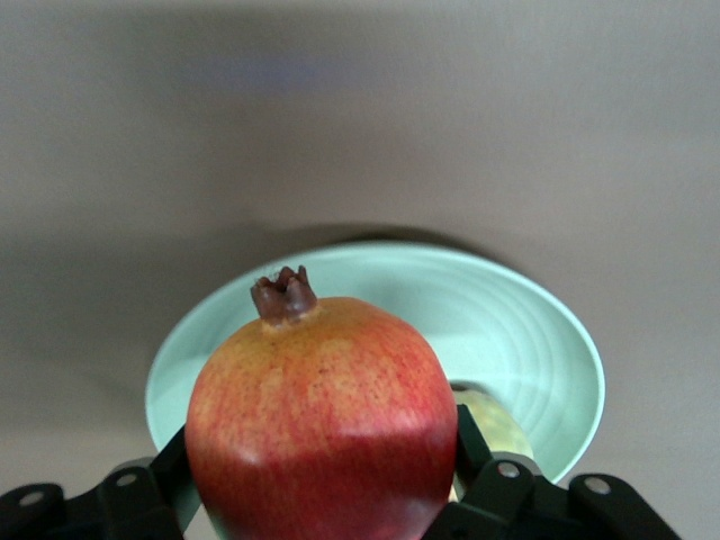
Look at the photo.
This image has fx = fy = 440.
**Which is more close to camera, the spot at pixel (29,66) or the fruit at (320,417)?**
Between the spot at pixel (29,66) and the fruit at (320,417), the one more in the foreground is the fruit at (320,417).

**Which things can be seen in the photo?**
A pomegranate, a mint-green plate, a pale green rounded object and black gripper fingers are in view on a grey surface.

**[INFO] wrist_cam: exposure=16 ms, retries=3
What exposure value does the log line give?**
16 ms

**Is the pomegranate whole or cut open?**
The pomegranate looks whole, with no cut in view.

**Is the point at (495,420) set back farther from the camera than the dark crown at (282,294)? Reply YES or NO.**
YES

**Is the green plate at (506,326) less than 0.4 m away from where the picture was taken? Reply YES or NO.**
YES

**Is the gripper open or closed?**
Open, around the fruit

